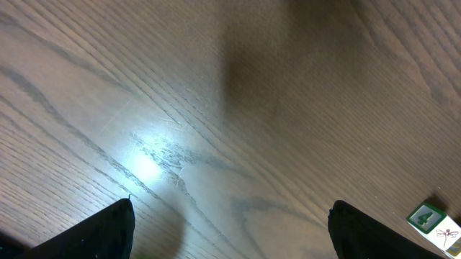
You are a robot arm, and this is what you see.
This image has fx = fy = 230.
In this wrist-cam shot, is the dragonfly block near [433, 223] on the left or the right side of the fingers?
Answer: right
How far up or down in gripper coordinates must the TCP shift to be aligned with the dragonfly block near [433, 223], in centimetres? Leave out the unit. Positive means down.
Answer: 12.2
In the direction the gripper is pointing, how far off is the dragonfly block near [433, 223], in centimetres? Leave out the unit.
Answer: 10.4
